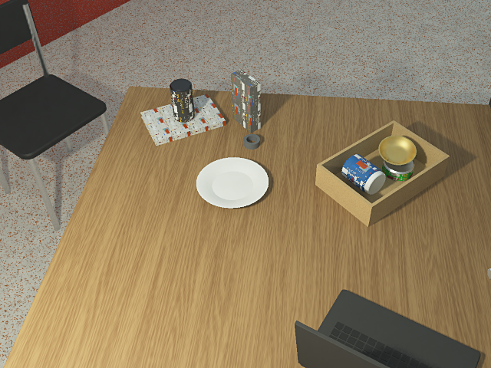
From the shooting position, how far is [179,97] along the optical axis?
1718 millimetres

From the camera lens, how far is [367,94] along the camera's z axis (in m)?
3.301

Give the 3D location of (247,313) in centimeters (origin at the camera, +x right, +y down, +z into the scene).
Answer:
(0.4, 29.5, 131.8)

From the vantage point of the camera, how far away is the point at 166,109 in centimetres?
183.9

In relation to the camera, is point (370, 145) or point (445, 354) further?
point (370, 145)

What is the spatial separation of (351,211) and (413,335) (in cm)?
37.8

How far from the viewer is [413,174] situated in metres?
1.624

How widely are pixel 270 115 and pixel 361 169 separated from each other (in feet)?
1.346

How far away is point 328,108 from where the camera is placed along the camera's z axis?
1852mm

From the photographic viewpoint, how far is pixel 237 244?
4.797ft

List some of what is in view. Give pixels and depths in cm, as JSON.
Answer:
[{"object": "book", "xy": [175, 129], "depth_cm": 176.4}, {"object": "bowl", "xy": [397, 149], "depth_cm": 162.8}]

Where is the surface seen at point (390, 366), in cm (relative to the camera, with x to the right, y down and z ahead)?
(30.1, 37.7, 120.6)

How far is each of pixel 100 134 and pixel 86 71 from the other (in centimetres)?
63.0

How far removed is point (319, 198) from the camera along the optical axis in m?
1.571

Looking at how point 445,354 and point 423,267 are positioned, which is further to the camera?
point 423,267

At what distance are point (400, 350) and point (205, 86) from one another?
242.0 centimetres

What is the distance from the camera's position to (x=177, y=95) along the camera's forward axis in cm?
171.3

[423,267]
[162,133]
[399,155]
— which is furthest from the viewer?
[162,133]
